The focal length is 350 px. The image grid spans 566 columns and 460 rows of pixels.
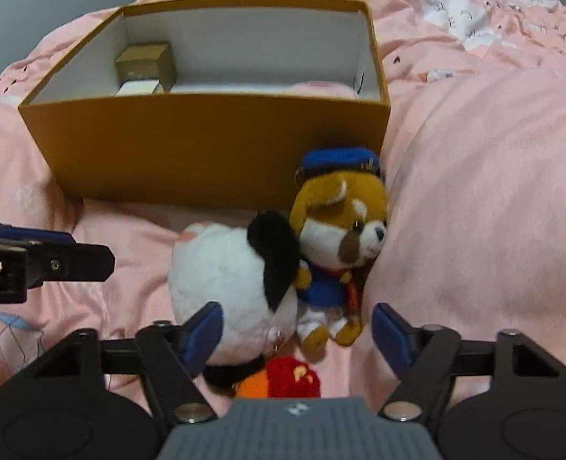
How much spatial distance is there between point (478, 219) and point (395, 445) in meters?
0.14

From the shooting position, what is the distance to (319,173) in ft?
0.71

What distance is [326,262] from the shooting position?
0.686 ft

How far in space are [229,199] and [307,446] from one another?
0.856 feet

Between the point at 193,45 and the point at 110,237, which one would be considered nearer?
the point at 110,237

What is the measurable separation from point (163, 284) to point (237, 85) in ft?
0.90

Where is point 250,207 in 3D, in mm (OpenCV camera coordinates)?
(-28, -19, 303)

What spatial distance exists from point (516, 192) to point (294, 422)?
0.15 meters

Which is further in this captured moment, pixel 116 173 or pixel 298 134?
pixel 116 173

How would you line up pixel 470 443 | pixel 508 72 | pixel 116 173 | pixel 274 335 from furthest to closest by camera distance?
pixel 116 173 > pixel 508 72 > pixel 274 335 > pixel 470 443

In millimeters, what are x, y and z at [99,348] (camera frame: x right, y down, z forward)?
(-46, 30, 77)

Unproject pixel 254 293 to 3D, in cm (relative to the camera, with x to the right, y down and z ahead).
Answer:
(-1.5, 3.3, 18.6)

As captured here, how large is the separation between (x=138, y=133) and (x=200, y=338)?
0.645ft

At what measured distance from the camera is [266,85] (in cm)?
41.5

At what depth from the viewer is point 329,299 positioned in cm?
22.0

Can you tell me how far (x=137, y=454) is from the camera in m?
0.04

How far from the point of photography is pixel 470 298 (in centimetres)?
13.9

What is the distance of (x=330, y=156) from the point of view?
0.21 m

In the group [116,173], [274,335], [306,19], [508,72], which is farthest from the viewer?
[306,19]

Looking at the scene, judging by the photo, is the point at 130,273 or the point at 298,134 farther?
the point at 130,273

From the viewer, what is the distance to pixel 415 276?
17.3 centimetres

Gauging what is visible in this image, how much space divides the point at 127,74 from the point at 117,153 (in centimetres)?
18.0

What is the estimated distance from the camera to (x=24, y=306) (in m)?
0.23
